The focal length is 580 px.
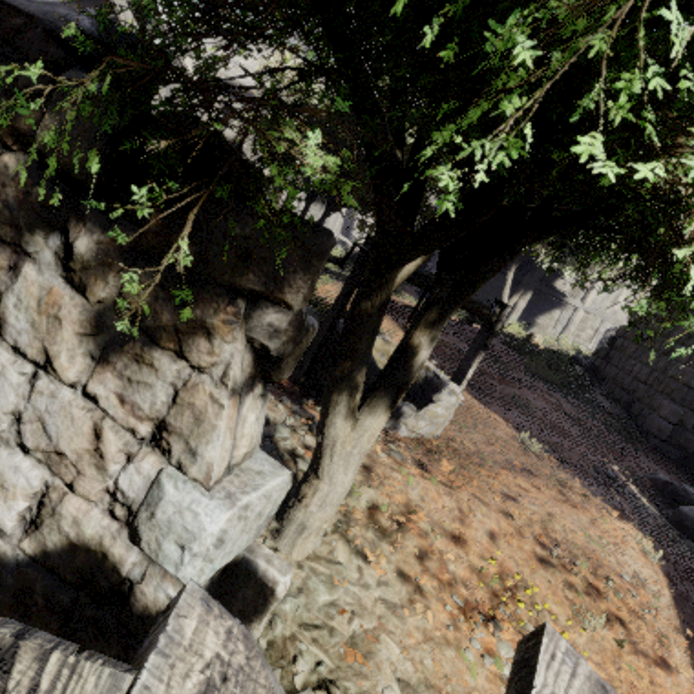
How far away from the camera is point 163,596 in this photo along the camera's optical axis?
2735mm

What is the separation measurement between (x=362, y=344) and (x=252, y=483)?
45.9 inches

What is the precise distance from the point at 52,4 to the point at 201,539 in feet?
8.49

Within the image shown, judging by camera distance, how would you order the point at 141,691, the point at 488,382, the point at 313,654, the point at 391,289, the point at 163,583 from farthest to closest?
the point at 488,382 → the point at 313,654 → the point at 391,289 → the point at 163,583 → the point at 141,691

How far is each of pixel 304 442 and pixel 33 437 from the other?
10.5ft

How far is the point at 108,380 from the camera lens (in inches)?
102

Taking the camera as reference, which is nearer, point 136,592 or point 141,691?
point 141,691

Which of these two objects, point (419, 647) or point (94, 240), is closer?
point (94, 240)

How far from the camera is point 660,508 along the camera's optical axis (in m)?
11.1

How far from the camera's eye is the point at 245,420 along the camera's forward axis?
2.86 metres

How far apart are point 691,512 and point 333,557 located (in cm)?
787

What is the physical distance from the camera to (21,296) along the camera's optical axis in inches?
102

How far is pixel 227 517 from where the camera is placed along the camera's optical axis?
2561 mm

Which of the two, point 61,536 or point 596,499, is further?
point 596,499

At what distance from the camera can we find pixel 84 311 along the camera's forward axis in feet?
8.36

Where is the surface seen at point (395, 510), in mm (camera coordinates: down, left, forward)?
(1332, -362, 5247)

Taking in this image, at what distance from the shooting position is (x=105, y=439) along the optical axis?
2.64 metres

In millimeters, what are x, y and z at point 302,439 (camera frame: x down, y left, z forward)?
(842, 465, 5733)

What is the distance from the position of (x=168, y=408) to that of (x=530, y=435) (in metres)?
7.98

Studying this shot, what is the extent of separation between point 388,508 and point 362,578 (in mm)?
742

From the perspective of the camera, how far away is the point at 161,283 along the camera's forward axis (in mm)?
2475

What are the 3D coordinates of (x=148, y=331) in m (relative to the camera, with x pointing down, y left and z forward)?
(-0.08, 0.89, 2.52)

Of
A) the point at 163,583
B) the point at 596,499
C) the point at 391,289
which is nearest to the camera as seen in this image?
the point at 163,583
